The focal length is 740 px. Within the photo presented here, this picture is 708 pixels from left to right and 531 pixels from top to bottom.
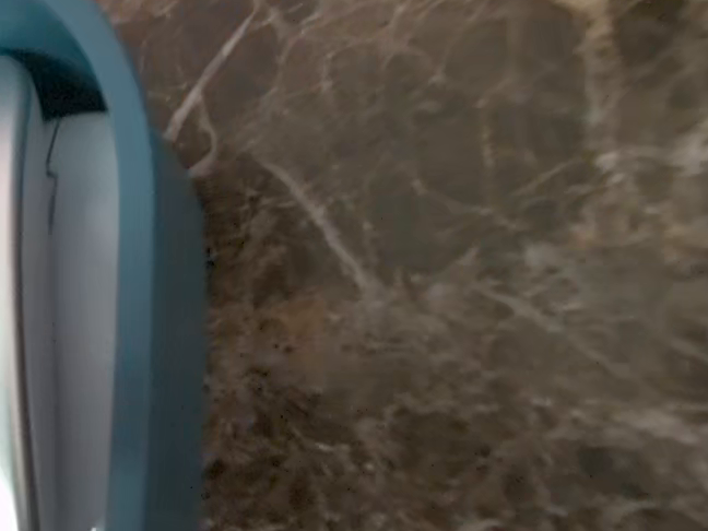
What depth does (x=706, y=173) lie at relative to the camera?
0.161 meters

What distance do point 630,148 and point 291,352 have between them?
0.074 m

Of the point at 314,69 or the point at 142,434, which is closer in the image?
the point at 142,434

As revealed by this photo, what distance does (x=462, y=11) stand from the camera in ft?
0.556

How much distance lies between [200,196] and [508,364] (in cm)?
7.1

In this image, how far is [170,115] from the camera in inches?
6.88

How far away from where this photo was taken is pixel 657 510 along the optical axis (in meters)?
0.156

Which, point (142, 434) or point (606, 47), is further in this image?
point (606, 47)

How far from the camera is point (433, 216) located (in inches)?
6.50

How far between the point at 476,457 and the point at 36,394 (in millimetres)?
85

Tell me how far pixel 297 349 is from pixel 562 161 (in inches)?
2.45

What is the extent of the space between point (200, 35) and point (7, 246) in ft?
0.256

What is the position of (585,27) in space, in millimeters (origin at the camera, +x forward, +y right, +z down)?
(166, 43, -45)

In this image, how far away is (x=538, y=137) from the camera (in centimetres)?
16.5

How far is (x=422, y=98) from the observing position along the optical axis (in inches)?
6.62

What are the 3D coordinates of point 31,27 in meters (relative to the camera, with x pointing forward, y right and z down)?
(0.126, -0.060, -0.042)

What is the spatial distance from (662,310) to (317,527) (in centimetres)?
7.4

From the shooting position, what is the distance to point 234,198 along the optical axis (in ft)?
0.558

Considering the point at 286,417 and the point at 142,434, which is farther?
the point at 286,417

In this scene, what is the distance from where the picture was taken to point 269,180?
170 mm

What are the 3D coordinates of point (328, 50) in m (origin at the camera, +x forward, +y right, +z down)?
(0.172, -0.006, -0.046)
